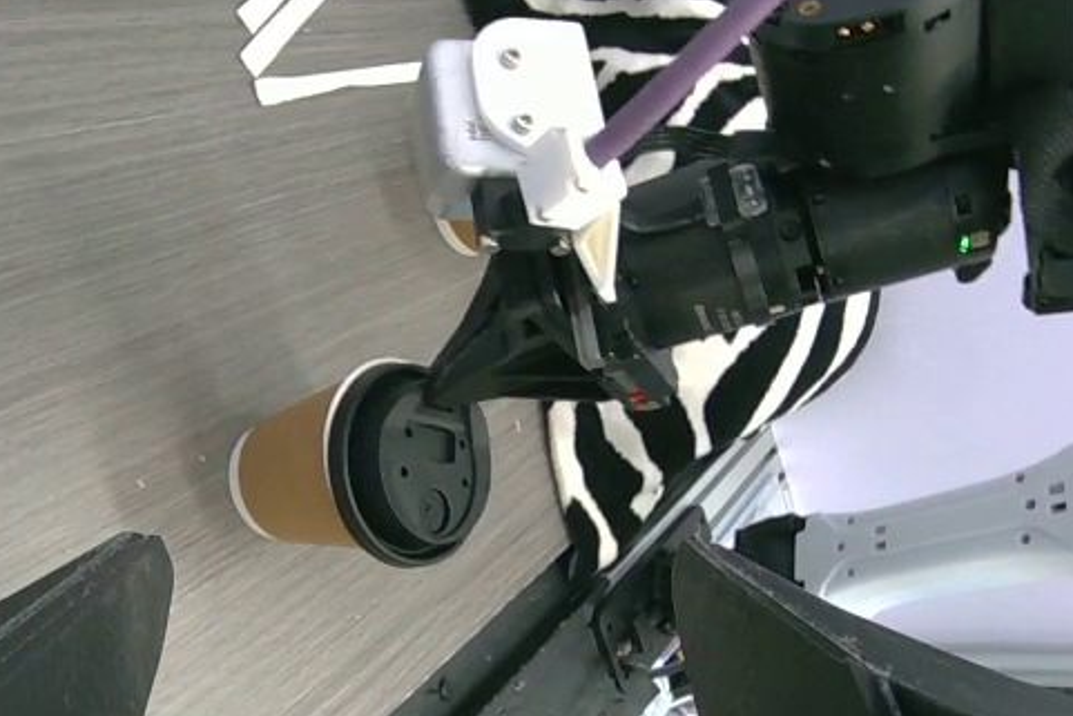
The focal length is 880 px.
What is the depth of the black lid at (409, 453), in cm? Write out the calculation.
True size ≈ 8.5 cm
Endpoints: (409, 364), (409, 565)
Apparent size = 565 − 364 = 201 px
Depth = focal length × true size ÷ apparent size = 880 × 8.5 ÷ 201 = 37.2 cm
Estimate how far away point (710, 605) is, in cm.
12.9
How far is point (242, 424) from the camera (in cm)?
43.7
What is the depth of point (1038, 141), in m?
0.217
